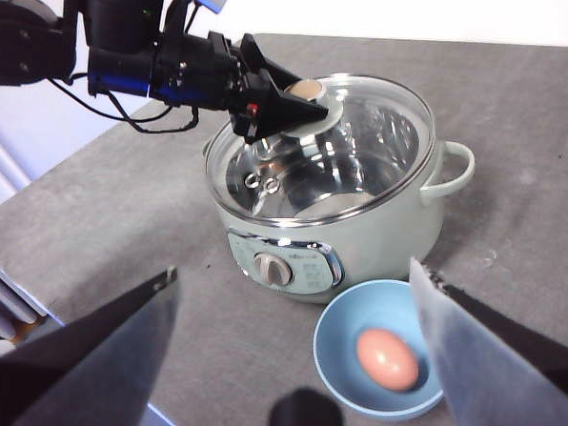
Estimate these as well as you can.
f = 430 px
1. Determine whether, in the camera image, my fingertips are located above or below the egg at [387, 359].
Above.
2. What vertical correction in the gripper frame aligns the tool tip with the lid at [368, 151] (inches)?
Down 2.5 inches.
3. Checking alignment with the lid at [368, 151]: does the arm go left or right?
Right.
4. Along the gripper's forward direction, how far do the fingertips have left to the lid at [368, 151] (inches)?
Approximately 15.2 inches.
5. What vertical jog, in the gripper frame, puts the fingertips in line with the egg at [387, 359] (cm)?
Down 18.2 centimetres.
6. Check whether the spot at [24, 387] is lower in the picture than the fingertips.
Yes.
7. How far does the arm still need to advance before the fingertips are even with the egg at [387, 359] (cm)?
Approximately 16.7 centimetres.
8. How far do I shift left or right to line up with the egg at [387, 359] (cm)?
Right 7.3 centimetres.
